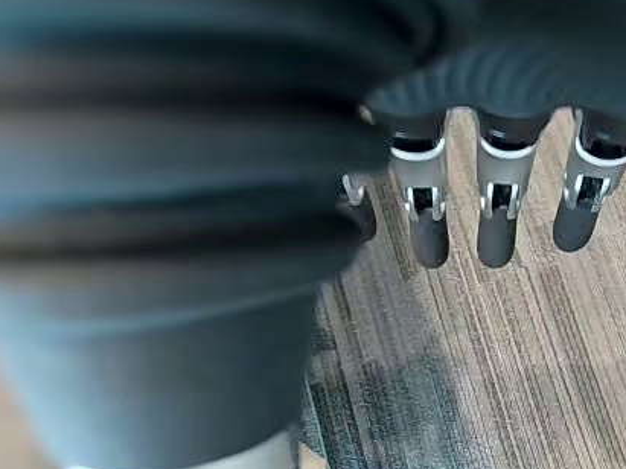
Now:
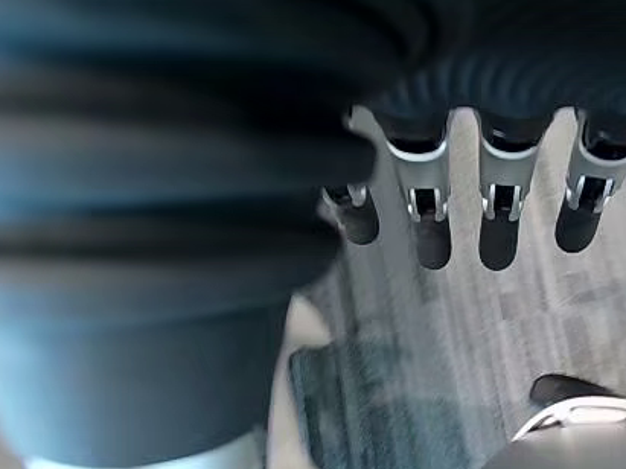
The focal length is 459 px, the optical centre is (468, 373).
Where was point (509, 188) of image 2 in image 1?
on the gripper
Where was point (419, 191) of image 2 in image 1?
on the gripper
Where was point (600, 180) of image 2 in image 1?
on the gripper
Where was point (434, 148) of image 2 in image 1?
on the gripper
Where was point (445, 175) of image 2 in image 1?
on the gripper
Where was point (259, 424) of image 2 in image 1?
on the gripper
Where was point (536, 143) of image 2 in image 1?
on the gripper
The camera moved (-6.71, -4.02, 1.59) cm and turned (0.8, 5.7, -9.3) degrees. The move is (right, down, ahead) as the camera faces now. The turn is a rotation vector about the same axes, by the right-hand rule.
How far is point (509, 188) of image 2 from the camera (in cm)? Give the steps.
Same point in image 1: it moves with the camera, so can't triangulate
Depth ≈ 14.1 cm
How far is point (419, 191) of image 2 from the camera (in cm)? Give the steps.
Same point in image 1: it moves with the camera, so can't triangulate
Depth ≈ 14.3 cm
